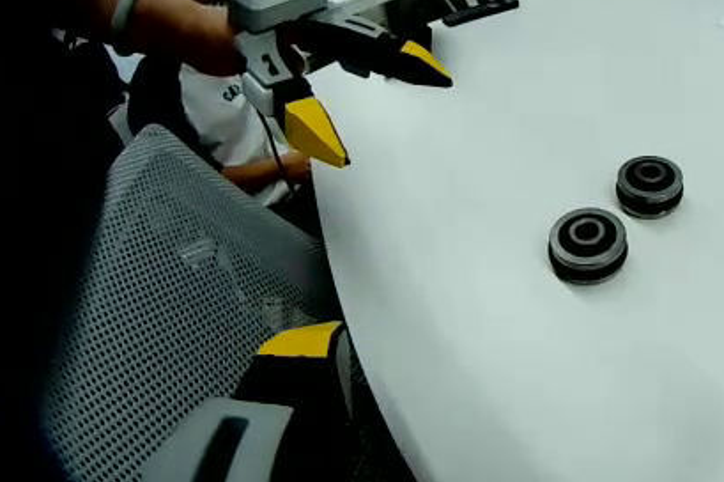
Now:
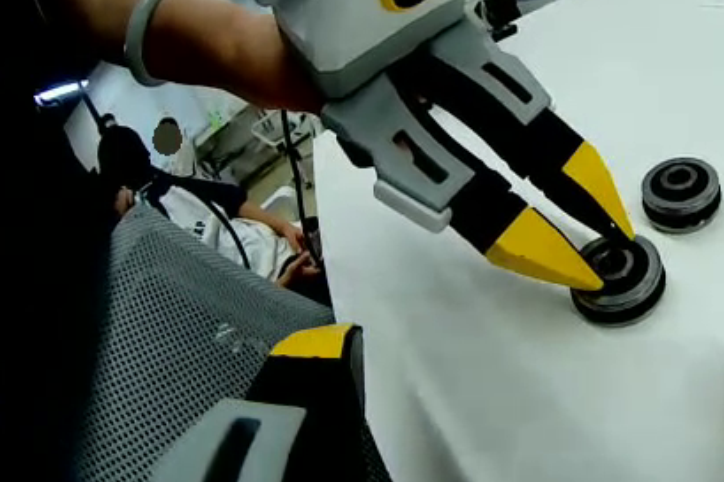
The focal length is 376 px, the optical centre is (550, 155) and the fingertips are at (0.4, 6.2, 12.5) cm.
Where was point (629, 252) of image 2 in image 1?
[601, 224]
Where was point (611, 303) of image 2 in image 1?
[580, 263]
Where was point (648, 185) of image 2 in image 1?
[624, 173]
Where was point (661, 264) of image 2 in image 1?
[625, 240]
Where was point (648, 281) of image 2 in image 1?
[614, 251]
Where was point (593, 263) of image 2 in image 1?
[570, 228]
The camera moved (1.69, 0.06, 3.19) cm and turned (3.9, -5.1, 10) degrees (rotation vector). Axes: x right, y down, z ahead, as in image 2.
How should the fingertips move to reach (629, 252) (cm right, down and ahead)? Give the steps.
Match in image 1: (601, 224)
Lens distortion: small
With the camera's turn undone = (601, 224) rotated by (-3.9, 5.1, -10) degrees = (650, 239)
Parallax in x = 650 - 629 = 21 px
Pixels from centre = 650 - 550 = 100 px
Depth = (focal length * move right - pixels from centre * move ahead) / parallax = (376 * 1.69 - 100 * 3.19) / 21 = (635.44 - 319) / 21 = 316.44 / 21 = 15.1 cm
Right of the camera ~ 3.3 cm
Down from the camera ~ 4.0 cm
From the fingertips = (right, down, depth) - fingertips = (3.3, 4.0, 15.1) - (0.4, 6.2, 12.5) = (2.9, -2.2, 2.6) cm
Is that point where the fingertips would close? no
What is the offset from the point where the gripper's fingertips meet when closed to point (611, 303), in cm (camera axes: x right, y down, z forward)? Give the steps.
Match in image 1: (580, 263)
Lens distortion: small
With the camera's turn undone = (580, 263) rotated by (-3.9, 5.1, -10) degrees = (636, 283)
Parallax in x = 636 - 611 = 25 px
Pixels from centre = 636 - 550 = 86 px
Depth = (focal length * move right - pixels from centre * move ahead) / parallax = (376 * 1.69 - 86 * 3.19) / 25 = (635.44 - 274.34) / 25 = 361.1 / 25 = 14.4 cm
Right of the camera ~ 2.5 cm
Down from the camera ~ 6.1 cm
From the fingertips = (right, down, depth) - fingertips = (2.5, 6.1, 14.4) - (0.4, 6.2, 12.5) = (2.1, -0.1, 1.9) cm
Is that point where the fingertips would close? no
